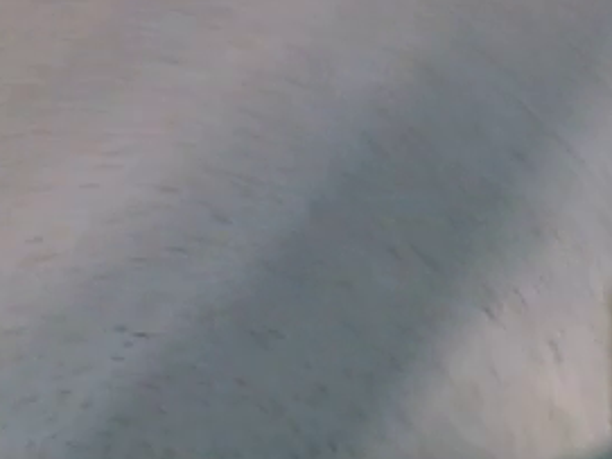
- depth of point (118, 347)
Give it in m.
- 0.391 m
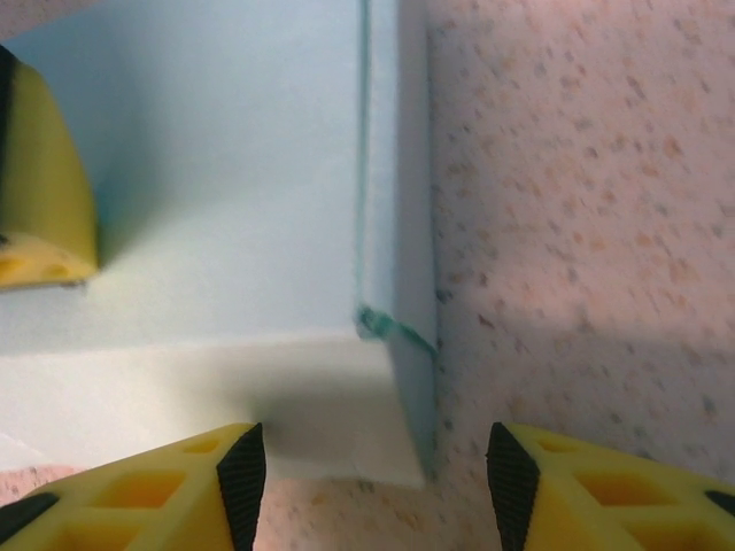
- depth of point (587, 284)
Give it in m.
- 0.100 m
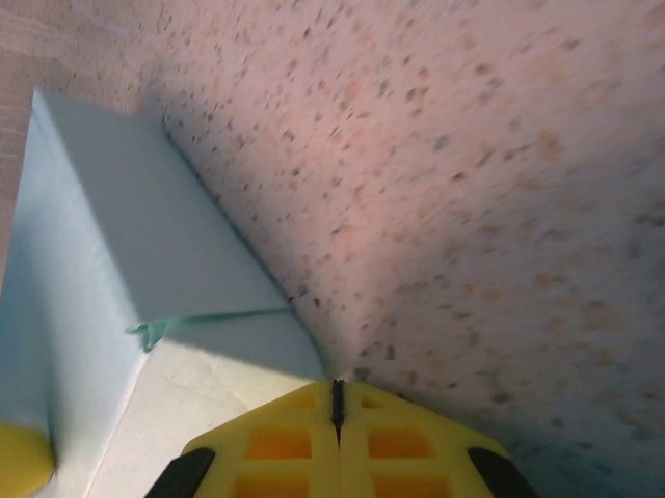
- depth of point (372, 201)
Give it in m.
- 0.094 m
